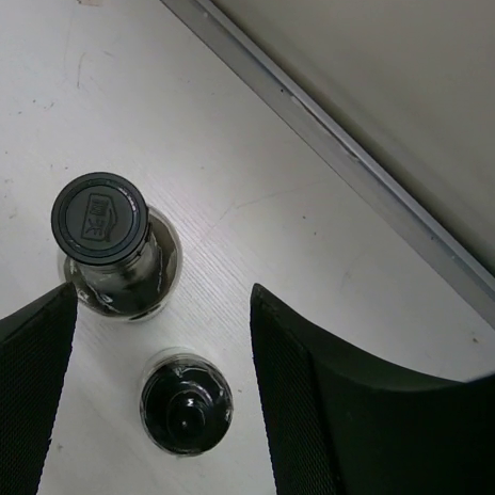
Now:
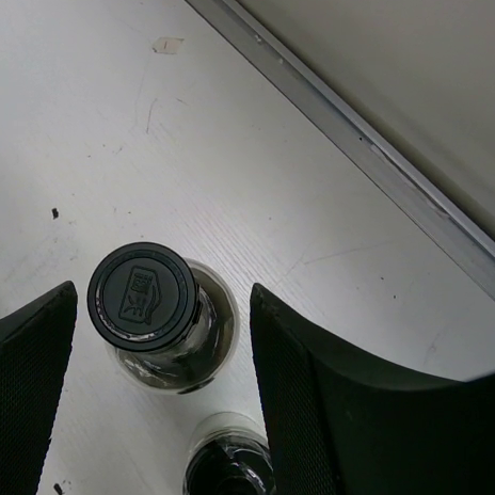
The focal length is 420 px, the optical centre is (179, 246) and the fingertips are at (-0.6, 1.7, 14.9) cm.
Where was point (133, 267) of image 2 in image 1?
[90, 194]
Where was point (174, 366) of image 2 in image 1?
[126, 292]
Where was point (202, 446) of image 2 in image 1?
[154, 372]
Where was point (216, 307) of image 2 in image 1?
[163, 241]
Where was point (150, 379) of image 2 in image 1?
[104, 306]
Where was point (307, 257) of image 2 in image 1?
[239, 202]
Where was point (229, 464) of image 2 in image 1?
[179, 383]
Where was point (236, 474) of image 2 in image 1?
[185, 389]
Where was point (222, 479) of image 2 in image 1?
[173, 395]
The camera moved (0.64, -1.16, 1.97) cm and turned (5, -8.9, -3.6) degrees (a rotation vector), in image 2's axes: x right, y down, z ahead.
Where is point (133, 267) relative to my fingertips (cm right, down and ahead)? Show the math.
Same point in image 1: (90, 194)
Lens distortion: small
Without the rotation = (90, 194) rotated by (-5, 8.9, 3.6) degrees = (159, 228)
Parallax in y = 228 - 267 = -39 px
Pixels from centre = 228 - 246 = -18 px
Depth = (focal length × move down - pixels from centre × move ahead) / parallax = (420 × (-1.16) - (-18) × 1.97) / (-39) = (-487.2 - (-35.46)) / (-39) = -451.74 / (-39) = 11.6 cm
Right of the camera = (x - centre x) × depth / focal length = (133 - 179) × 11.6 / 420 = -1.3 cm
Down from the camera = (y - centre y) × depth / focal length = (267 - 246) × 11.6 / 420 = 0.6 cm
Offset = (right, down, depth) - fingertips = (-1.3, 0.6, 11.6) - (-0.6, 1.7, 14.9) = (-0.7, -1.1, -3.3) cm
Between the fingers? no
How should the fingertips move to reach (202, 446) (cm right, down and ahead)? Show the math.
Same point in image 1: (154, 372)
Lens distortion: small
Without the rotation = (154, 372) rotated by (-5, 8.9, 3.6) degrees = (210, 414)
Parallax in y = 414 - 446 = -32 px
Pixels from centre = 414 - 246 = 168 px
Depth = (focal length × move down - pixels from centre × move ahead) / parallax = (420 × (-1.16) - 168 × 1.97) / (-32) = (-487.2 - 330.96) / (-32) = -818.16 / (-32) = 25.6 cm
Right of the camera = (x - centre x) × depth / focal length = (202 - 179) × 25.6 / 420 = 1.4 cm
Down from the camera = (y - centre y) × depth / focal length = (446 - 246) × 25.6 / 420 = 12.2 cm
Offset = (right, down, depth) - fingertips = (1.4, 12.2, 25.6) - (-0.6, 1.7, 14.9) = (2.0, 10.5, 10.7) cm
Between the fingers? no
